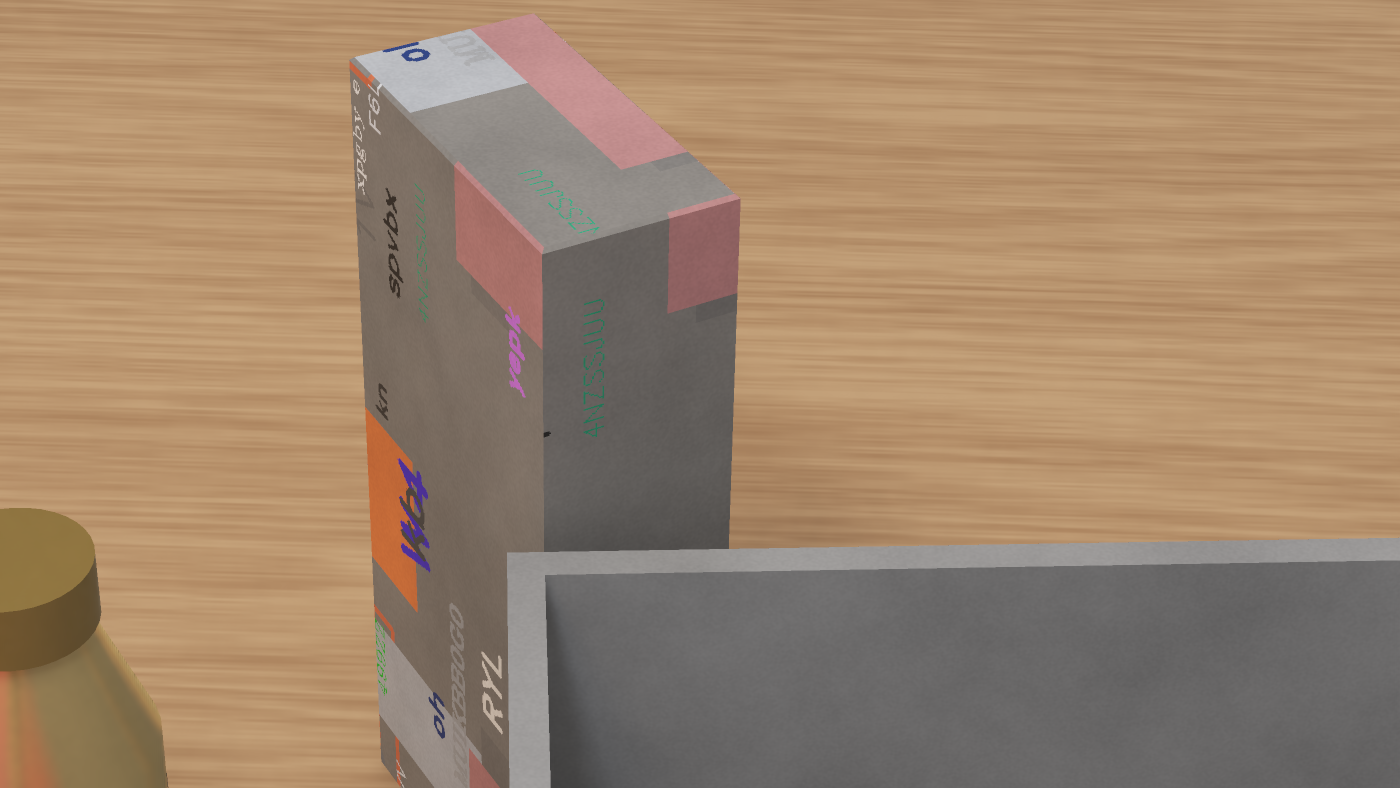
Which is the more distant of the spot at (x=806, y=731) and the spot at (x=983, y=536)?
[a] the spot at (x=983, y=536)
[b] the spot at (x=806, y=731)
a
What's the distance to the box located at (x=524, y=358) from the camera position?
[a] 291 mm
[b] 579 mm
b
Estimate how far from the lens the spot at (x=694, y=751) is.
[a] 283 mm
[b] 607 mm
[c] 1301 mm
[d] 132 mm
b
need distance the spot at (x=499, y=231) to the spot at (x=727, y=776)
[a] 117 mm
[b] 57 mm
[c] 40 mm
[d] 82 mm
a
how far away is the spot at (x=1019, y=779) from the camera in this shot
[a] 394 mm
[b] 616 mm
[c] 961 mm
b
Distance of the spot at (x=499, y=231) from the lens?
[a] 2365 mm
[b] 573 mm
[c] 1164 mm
b
